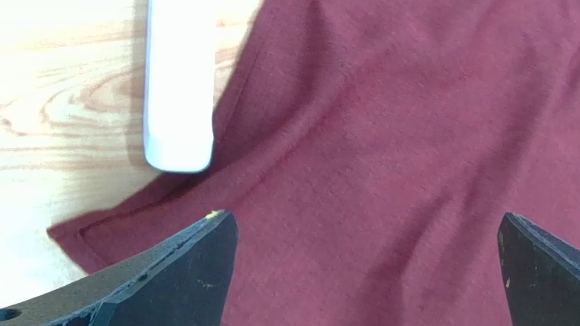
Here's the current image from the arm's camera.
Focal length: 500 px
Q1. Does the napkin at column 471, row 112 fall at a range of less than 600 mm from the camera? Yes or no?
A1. Yes

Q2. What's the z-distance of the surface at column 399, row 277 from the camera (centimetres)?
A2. 30.5 cm

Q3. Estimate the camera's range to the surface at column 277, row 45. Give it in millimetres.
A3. 289 mm

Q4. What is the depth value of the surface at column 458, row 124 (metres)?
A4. 0.330 m

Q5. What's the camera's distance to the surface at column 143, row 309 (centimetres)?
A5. 9.3 cm

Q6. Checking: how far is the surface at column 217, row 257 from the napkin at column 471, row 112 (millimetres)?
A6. 255 mm

